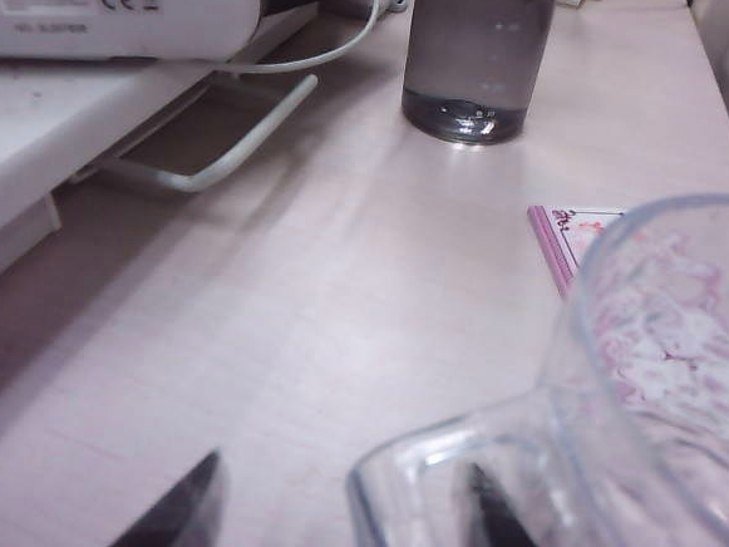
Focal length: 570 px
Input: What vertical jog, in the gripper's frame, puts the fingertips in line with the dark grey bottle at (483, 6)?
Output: You'd move 4.9 centimetres up.
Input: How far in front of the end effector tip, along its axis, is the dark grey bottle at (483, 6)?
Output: The dark grey bottle at (483, 6): 21.8 centimetres.
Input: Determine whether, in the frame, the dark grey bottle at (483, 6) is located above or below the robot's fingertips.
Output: In the frame, the dark grey bottle at (483, 6) is above the robot's fingertips.
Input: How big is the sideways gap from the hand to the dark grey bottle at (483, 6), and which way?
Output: 4.7 centimetres right, approximately.
